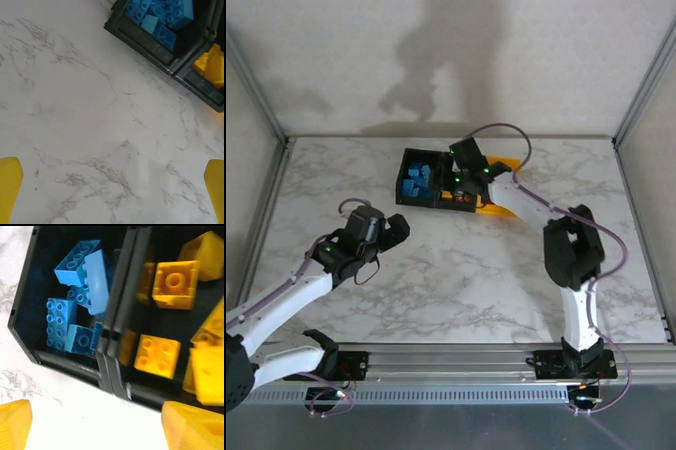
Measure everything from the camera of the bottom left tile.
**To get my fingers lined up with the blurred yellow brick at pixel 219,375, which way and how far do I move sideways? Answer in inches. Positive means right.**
+3.3

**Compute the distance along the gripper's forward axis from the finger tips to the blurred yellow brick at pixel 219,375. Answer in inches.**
1.3

